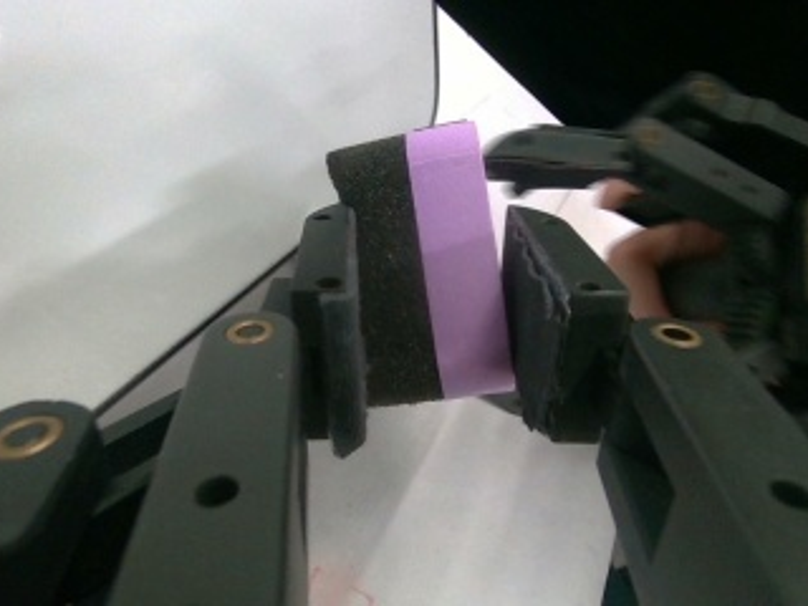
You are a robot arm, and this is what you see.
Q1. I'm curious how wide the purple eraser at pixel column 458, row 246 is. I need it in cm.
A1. 1.5 cm.

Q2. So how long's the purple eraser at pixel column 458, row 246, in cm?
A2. 5.8 cm.

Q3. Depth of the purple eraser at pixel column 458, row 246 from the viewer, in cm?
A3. 11.6 cm.

